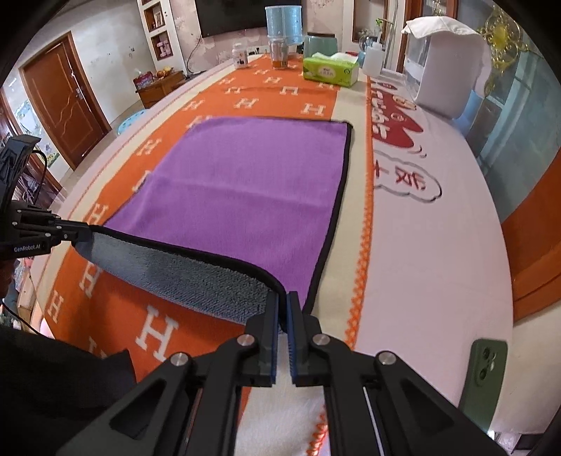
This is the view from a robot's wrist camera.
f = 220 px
Q: Estimate the real-world distance between the green tissue box near 330,70 and the surface at 431,215.
A: 44.7 cm
Q: Determine whether the grey underside near 182,277 is positioned farther from the camera than the surface at 236,228.
A: No
Q: Compute the depth of the green tissue box near 330,70 in camera coordinates.
A: 40.9 cm
Q: how far the towel near 245,196 from the grey underside near 182,277
A: 13.2 cm
